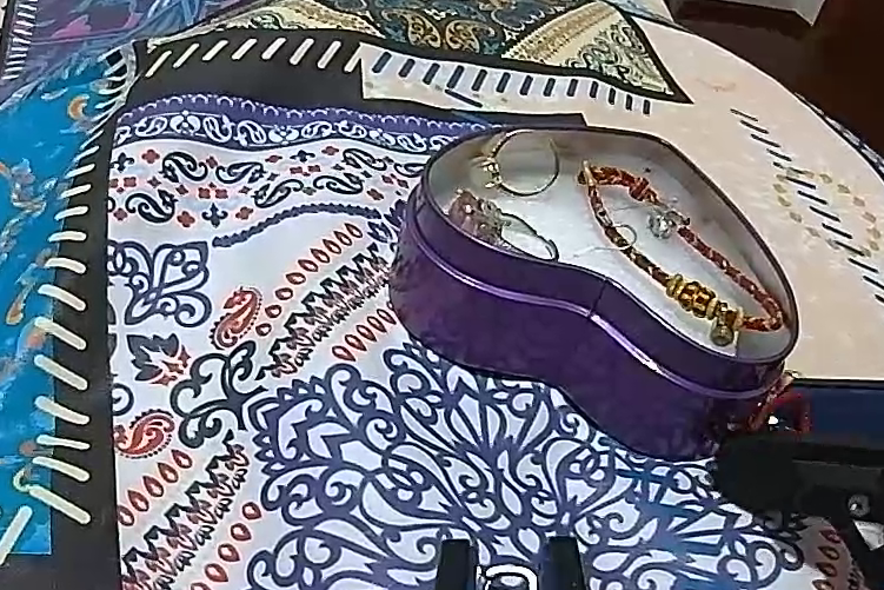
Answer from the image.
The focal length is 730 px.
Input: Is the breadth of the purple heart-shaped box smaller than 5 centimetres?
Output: no
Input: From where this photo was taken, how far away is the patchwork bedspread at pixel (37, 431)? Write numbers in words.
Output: fourteen centimetres
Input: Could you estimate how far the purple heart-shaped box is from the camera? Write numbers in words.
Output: sixteen centimetres
